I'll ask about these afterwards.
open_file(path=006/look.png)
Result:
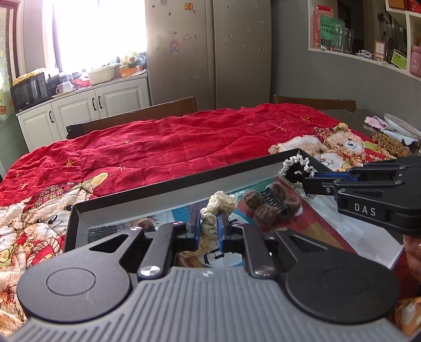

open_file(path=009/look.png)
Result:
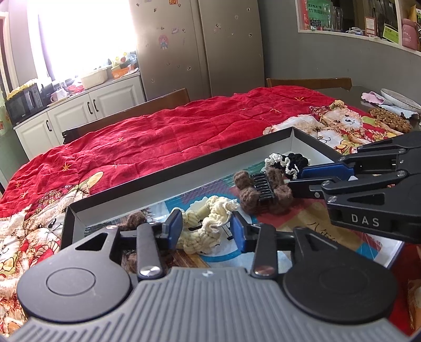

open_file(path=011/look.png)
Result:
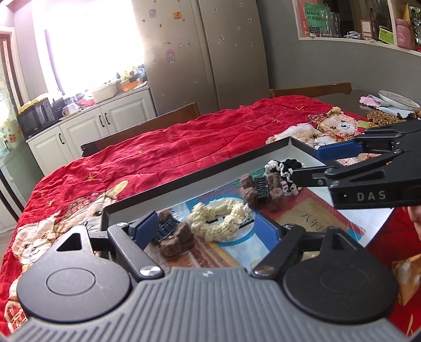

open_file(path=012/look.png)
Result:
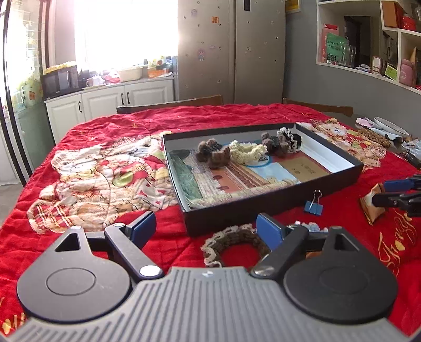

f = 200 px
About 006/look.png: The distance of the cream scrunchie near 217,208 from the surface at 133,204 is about 0.108 metres.
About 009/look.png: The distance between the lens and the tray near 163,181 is 0.220 metres.
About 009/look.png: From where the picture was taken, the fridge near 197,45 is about 1.117 metres away.
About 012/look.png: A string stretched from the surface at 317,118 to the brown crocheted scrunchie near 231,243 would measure 0.618 metres.
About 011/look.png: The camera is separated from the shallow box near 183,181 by 0.275 metres.
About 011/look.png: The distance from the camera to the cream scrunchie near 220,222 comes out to 0.220 metres.
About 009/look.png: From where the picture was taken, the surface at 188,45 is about 1.105 metres away.
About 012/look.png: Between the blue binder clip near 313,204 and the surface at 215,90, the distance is 1.376 metres.
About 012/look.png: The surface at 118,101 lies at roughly 1.621 metres from the camera.
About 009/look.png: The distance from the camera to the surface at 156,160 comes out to 0.303 metres.
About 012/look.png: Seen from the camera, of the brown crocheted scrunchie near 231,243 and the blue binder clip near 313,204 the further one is the blue binder clip.
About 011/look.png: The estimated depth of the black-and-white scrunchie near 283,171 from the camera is 0.232 metres.
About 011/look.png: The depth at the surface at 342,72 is 0.820 metres.
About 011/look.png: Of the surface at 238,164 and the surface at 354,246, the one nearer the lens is the surface at 354,246.
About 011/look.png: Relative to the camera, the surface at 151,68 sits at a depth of 1.141 metres.
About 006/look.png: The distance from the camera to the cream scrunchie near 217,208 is 0.156 metres.
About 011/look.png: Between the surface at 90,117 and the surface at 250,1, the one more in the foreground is the surface at 250,1.
